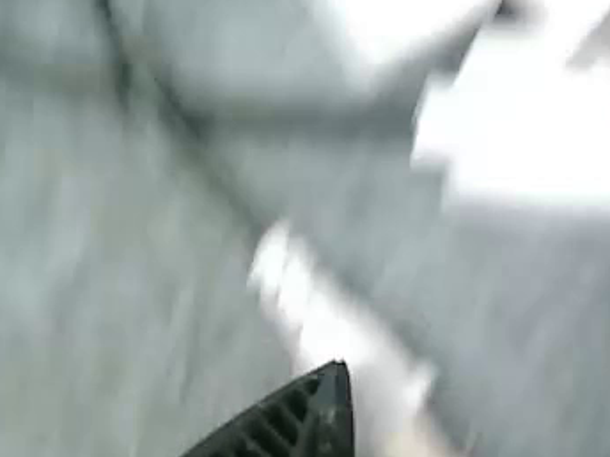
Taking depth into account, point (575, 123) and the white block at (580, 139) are 3 mm apart.
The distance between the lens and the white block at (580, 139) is 142 mm.
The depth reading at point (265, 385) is 148 mm.
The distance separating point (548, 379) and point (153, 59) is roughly 99 mm.
